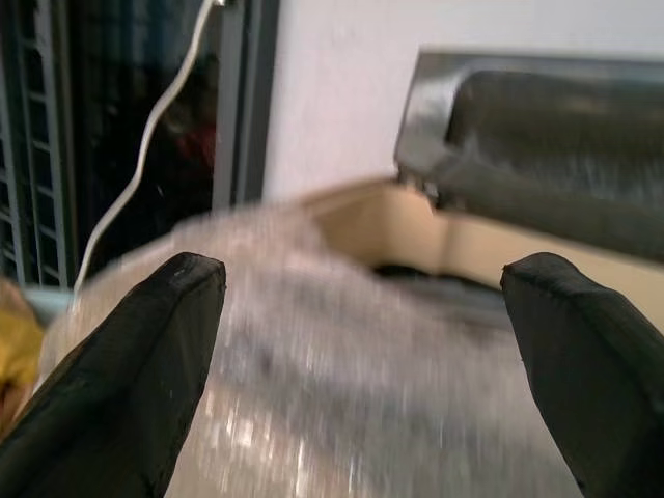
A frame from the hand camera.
[INFO] farther item, the point at (280, 111) vs the point at (459, 117): point at (280, 111)
[INFO] dist the point at (459, 117) to the point at (301, 347) (centimeters): 38
[INFO] more remote of the point at (271, 99) and the point at (420, 443): point at (271, 99)
[INFO] the point at (301, 347) depth value (centimeters): 19
[INFO] camera range to the point at (553, 75) (centimeters): 42
[INFO] depth to the point at (542, 299) (centimeters): 8
